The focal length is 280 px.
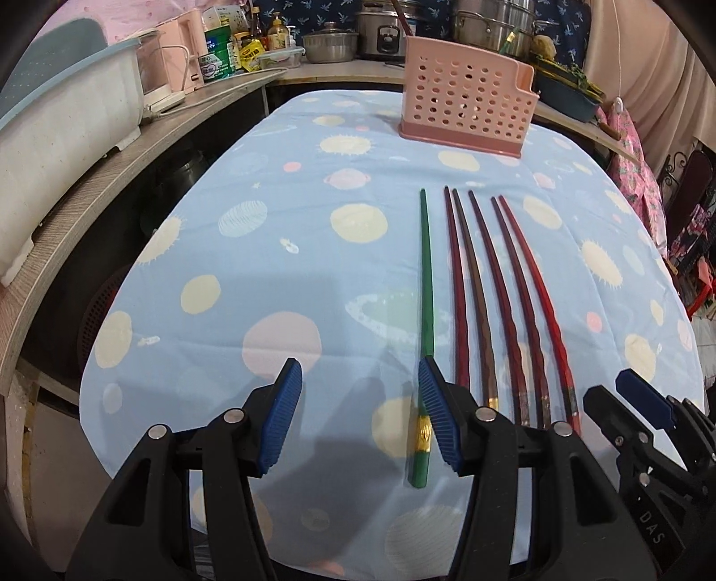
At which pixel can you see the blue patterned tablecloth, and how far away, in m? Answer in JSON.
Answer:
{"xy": [278, 277], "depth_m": 0.185}

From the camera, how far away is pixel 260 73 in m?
0.493

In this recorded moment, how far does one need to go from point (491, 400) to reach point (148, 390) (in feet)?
0.704

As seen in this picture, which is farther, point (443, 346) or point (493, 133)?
point (493, 133)

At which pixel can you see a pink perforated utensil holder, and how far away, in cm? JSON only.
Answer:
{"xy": [468, 96], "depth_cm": 25.9}

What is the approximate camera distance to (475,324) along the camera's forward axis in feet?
0.547

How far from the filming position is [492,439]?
6.2 centimetres

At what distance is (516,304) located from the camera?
0.575 feet

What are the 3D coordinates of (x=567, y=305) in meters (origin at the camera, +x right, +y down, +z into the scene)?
(0.168, 0.013, 0.175)

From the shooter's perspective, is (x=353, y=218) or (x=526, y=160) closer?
(x=353, y=218)

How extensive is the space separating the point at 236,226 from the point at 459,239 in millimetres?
188

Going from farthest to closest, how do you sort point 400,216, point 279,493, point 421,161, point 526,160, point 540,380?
1. point 526,160
2. point 421,161
3. point 400,216
4. point 540,380
5. point 279,493

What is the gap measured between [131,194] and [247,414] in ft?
2.246

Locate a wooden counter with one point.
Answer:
(112,178)

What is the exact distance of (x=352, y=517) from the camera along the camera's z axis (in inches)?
4.01

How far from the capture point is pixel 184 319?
6.49 inches

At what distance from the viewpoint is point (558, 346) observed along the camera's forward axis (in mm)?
154

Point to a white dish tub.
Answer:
(53,125)

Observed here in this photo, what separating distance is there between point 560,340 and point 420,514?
14.8 cm

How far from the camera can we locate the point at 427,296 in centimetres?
17.8

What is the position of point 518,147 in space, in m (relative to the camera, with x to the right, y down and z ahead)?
(0.230, -0.205, 0.309)
